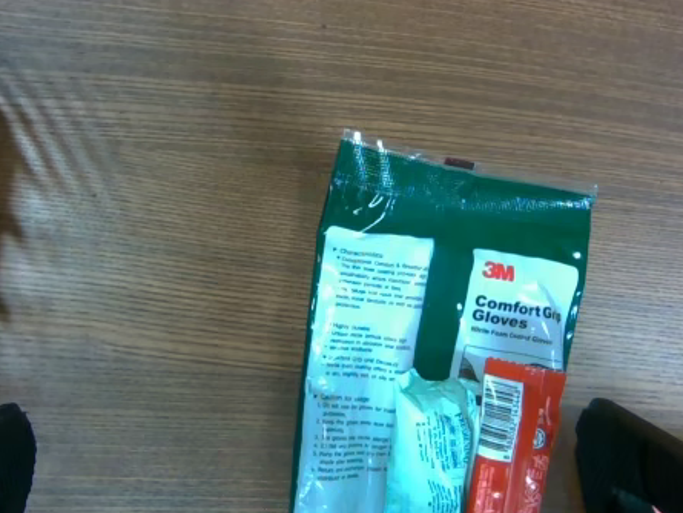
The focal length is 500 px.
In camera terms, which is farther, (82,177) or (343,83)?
(343,83)

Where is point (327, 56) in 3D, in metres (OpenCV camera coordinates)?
(-0.007, -0.101, 0.251)

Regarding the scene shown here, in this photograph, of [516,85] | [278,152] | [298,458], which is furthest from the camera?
[516,85]

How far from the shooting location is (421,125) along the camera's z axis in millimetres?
258

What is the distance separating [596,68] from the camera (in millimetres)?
275

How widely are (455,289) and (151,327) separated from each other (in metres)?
0.145

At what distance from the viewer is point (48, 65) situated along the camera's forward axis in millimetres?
229

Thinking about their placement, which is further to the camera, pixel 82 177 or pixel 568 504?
pixel 82 177

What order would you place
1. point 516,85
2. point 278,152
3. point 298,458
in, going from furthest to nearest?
point 516,85 → point 278,152 → point 298,458

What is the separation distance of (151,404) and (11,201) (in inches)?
4.53

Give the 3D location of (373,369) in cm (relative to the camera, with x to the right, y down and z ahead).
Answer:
(1.5, 5.2, 23.3)

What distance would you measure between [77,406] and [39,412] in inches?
0.68

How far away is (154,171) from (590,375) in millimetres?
246

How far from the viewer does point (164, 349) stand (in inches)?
9.14

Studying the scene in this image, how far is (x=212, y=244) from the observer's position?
9.37 inches

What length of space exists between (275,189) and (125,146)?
2.94 inches

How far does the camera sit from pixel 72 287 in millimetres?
227

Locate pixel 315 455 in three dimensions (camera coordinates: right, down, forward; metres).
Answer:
(-0.012, 0.089, 0.222)

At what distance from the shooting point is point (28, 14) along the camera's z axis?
0.229 metres

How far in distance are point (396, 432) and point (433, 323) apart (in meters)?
0.053

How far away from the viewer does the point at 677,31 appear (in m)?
0.284

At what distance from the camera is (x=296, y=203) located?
0.806 ft

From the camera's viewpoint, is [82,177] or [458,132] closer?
[82,177]
